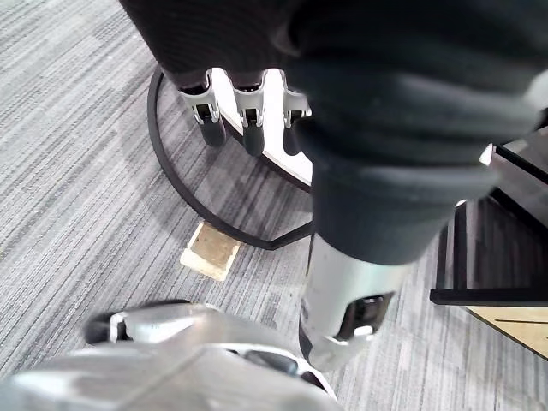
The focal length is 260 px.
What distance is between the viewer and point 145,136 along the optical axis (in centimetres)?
60.6

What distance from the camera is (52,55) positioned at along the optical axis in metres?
0.566

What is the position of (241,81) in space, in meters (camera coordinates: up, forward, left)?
(0.068, 0.134, 0.021)

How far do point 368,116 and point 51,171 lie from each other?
661 mm

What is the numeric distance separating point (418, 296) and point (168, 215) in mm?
767

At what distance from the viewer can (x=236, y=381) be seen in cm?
17.9

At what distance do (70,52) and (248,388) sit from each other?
77.7cm

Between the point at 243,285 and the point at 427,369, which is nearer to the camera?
the point at 243,285

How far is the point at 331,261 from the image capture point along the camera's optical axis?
0.079m

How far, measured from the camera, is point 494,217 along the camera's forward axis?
3.732 feet

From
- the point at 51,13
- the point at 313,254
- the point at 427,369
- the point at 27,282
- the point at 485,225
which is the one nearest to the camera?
the point at 313,254

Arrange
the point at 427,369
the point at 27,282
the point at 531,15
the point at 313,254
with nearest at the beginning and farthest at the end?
the point at 531,15 < the point at 313,254 < the point at 27,282 < the point at 427,369

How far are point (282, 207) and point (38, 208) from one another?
1.686 feet

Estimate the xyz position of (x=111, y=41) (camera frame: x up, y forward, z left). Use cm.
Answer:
(41.6, 63.0, 41.3)

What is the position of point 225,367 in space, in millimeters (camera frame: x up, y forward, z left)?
(-116, 196, 42)

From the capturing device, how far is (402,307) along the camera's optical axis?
78.1 centimetres

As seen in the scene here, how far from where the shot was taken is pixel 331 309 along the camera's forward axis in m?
0.087

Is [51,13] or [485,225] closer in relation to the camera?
[51,13]

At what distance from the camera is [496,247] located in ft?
3.524

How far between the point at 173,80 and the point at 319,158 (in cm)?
8.3

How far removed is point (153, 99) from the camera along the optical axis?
2.053ft

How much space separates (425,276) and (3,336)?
3.388 feet

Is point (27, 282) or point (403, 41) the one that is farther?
point (27, 282)
